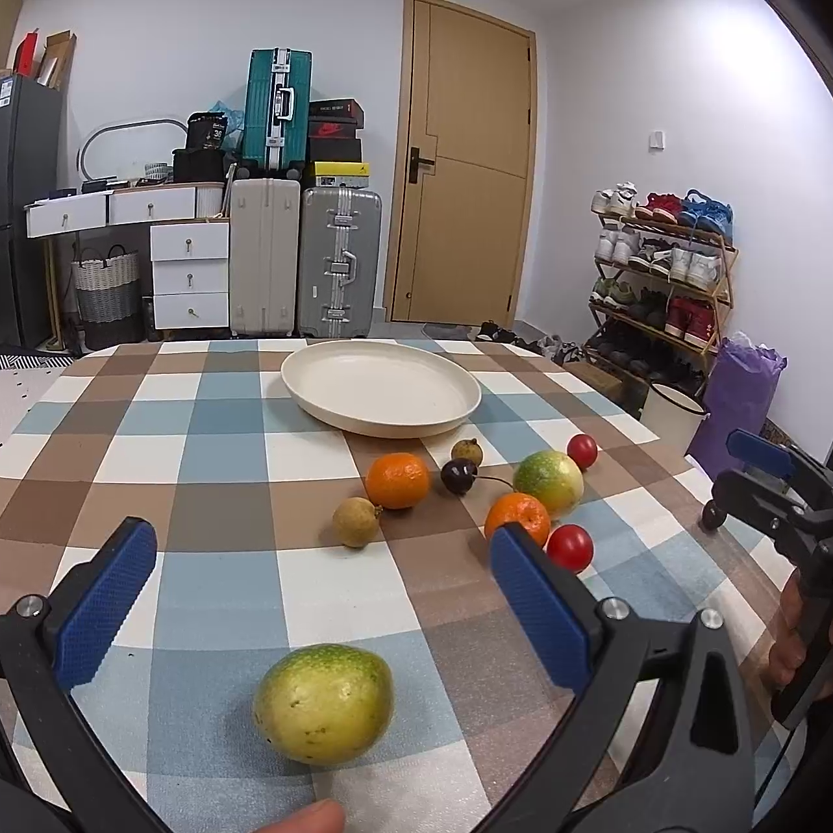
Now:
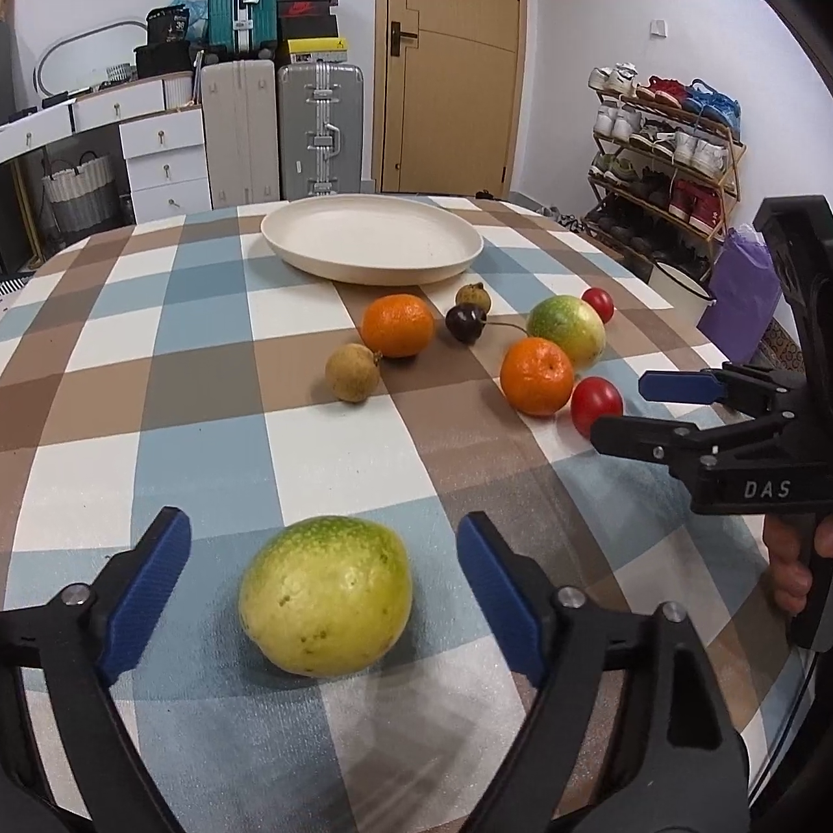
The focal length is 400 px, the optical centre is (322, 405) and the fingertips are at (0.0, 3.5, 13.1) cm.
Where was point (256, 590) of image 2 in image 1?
[272, 695]
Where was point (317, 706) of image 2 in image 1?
[308, 789]
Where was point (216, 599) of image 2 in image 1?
[227, 700]
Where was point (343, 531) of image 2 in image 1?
[343, 656]
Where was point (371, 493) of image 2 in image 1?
[365, 625]
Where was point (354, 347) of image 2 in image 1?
[358, 501]
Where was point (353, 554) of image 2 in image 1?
[350, 673]
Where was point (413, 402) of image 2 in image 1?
[407, 549]
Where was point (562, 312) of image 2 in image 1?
[545, 467]
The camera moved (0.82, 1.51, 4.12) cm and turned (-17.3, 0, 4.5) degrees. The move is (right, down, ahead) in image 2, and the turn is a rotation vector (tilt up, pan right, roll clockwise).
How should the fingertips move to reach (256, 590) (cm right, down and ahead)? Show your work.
In image 1: (272, 695)
Lens distortion: too large to triangulate
Depth ≈ 11.5 cm
Right of the camera ≈ -2.1 cm
Down from the camera ≈ 5.8 cm
From the fingertips = (right, down, depth) - fingertips = (-2.1, 5.8, 11.5) - (0.0, 3.5, 13.1) = (-2.1, 2.3, -1.6) cm
Between the fingers? no
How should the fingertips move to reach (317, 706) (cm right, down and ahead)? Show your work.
In image 1: (308, 789)
Lens distortion: too large to triangulate
Depth ≈ 12.5 cm
Right of the camera ≈ -0.2 cm
Down from the camera ≈ 11.9 cm
From the fingertips = (right, down, depth) - fingertips = (-0.2, 11.9, 12.5) - (0.0, 3.5, 13.1) = (-0.2, 8.4, -0.6) cm
Between the fingers? no
